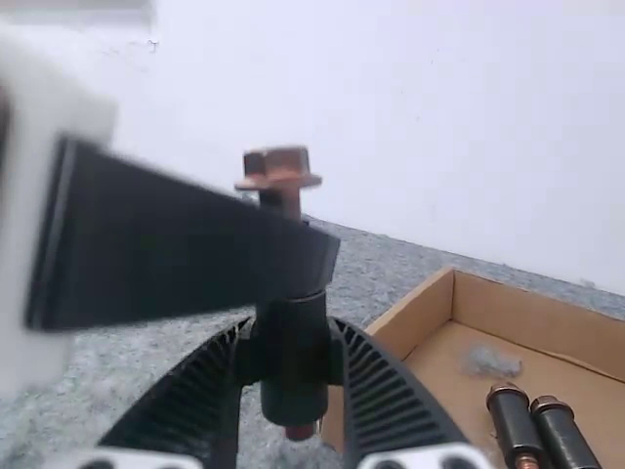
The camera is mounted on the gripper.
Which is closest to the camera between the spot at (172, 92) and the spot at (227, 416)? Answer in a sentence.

That's the spot at (227, 416).

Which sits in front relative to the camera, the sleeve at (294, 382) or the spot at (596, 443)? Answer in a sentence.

The sleeve at (294, 382) is the nearer one.

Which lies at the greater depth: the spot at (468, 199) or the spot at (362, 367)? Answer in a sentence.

The spot at (468, 199) is the farther one.

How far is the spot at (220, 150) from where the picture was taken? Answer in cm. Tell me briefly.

Roughly 56.5 cm.

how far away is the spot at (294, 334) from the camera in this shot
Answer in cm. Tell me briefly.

11.1 cm from the camera.

